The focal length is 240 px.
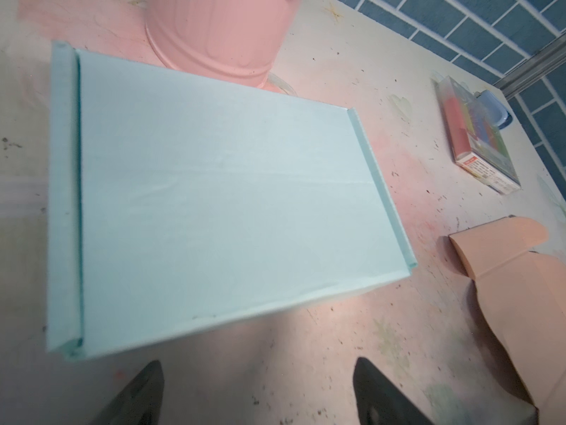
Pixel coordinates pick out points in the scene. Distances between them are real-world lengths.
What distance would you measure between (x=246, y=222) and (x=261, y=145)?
0.041 metres

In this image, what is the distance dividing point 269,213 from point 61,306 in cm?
7.6

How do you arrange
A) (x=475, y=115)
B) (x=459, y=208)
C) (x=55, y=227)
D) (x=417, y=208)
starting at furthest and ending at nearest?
(x=475, y=115) → (x=459, y=208) → (x=417, y=208) → (x=55, y=227)

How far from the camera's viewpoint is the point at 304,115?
0.144 meters

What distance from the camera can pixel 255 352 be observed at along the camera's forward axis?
11.5cm

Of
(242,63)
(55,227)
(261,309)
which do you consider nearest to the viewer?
(55,227)

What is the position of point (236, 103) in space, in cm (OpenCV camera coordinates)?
(-2.4, -5.0, 12.2)

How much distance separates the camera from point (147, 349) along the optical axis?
3.67 inches

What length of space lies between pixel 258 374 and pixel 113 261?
0.085 meters

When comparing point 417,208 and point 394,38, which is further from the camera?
point 394,38

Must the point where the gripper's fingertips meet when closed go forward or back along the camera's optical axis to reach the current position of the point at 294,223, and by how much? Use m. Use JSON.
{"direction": "forward", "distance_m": 0.021}

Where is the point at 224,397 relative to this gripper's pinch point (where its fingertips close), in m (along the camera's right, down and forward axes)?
(-0.015, 0.020, 0.011)

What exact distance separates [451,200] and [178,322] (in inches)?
11.81

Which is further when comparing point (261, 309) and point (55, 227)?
point (261, 309)

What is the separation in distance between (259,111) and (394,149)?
7.35 inches

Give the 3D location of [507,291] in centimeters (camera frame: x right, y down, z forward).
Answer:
(22.1, 7.5, 25.9)

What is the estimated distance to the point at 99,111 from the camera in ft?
0.277

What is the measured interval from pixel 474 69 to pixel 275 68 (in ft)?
1.829

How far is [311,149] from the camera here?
0.136 meters

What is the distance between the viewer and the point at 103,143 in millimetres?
81

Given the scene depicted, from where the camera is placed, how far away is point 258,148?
4.62 inches

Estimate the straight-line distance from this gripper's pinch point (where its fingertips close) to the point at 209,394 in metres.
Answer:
0.029

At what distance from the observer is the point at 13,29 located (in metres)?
0.121

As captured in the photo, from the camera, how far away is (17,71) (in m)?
0.113

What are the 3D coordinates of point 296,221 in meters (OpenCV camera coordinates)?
(0.005, 0.005, 0.111)

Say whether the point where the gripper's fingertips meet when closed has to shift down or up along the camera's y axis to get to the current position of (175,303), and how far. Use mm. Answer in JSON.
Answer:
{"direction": "up", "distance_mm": 31}

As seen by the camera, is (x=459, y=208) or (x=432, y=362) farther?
(x=459, y=208)
